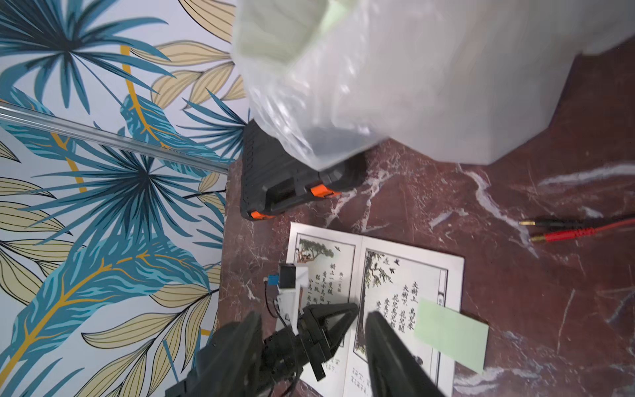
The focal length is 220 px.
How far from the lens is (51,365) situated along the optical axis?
54.5 centimetres

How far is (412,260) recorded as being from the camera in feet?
1.08

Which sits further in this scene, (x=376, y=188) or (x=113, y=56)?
(x=113, y=56)

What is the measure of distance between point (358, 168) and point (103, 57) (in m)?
0.59

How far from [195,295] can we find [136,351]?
0.20 metres

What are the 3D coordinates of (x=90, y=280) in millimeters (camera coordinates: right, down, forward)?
(-624, 224, 624)

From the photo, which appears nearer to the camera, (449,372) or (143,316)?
(449,372)

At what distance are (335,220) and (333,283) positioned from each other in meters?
0.11

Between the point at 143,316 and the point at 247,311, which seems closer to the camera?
the point at 247,311

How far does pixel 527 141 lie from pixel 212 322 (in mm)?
965

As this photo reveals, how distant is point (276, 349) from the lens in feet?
1.06

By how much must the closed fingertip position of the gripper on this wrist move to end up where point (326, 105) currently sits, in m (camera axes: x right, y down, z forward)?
(0.007, -0.093, 0.018)

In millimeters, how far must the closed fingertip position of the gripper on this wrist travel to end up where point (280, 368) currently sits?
283

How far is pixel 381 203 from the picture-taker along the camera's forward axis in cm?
38.5

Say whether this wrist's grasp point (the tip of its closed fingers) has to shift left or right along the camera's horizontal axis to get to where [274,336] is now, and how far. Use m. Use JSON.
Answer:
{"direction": "left", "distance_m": 0.058}

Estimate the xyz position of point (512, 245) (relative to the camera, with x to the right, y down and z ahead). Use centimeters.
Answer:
(22.9, 5.4, 25.4)

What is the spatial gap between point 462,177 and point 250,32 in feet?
0.98

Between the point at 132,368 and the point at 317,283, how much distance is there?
64.0 cm

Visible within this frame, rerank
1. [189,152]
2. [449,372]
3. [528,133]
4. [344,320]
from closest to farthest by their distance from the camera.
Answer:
[528,133]
[449,372]
[344,320]
[189,152]

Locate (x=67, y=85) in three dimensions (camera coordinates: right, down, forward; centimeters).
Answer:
(-60.2, -25.1, 54.6)

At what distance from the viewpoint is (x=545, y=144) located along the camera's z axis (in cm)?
24.8

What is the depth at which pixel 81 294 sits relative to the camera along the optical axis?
607 millimetres

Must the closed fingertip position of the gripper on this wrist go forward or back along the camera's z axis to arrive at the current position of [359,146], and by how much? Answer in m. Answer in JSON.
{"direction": "forward", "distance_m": 0.031}

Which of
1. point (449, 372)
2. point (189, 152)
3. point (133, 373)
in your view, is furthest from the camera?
point (189, 152)

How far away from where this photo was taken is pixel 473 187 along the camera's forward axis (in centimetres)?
29.1

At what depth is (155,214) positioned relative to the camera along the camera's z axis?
2.535 feet

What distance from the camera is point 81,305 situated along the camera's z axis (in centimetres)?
60.3
